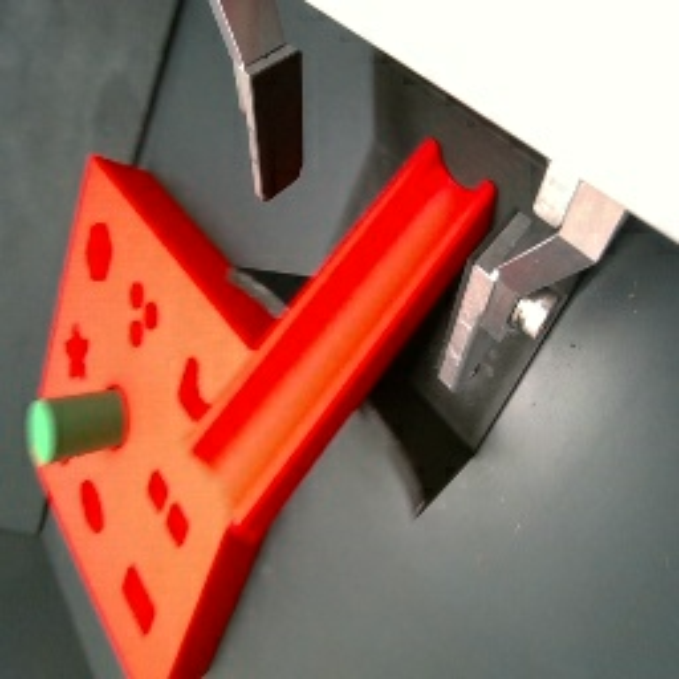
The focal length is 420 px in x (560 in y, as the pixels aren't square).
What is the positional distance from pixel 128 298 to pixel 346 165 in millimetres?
170

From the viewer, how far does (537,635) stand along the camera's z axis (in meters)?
0.20

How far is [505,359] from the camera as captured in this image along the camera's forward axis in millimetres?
198

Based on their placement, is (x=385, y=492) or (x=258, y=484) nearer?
(x=258, y=484)

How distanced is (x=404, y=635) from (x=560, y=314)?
15.8 cm

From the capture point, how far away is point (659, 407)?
17.1 centimetres

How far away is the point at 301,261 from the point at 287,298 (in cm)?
6.7

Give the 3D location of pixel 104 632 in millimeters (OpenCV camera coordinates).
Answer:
(-232, 223, 421)

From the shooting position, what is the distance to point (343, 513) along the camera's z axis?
0.850ft

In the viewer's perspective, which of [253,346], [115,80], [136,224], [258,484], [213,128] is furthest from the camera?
[115,80]

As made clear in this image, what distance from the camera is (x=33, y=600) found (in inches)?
17.87

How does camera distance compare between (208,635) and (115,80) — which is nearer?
(208,635)

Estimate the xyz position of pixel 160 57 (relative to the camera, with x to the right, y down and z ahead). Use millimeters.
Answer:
(-139, -174, 334)

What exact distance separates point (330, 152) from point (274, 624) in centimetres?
24.5

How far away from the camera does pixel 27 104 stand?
13.12 inches

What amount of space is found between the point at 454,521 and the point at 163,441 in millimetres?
189

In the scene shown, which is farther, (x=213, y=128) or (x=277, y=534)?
(x=213, y=128)

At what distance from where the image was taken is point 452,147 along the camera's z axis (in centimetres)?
19.1

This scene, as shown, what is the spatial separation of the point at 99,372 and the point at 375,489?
0.736 ft

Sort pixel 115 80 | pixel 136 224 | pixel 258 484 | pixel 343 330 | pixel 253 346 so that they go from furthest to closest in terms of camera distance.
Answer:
pixel 115 80, pixel 136 224, pixel 253 346, pixel 343 330, pixel 258 484

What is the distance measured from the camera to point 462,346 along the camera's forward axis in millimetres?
125

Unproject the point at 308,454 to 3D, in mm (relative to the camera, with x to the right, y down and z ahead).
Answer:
(-9, 33, 164)

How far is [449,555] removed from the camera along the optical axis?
0.729 ft
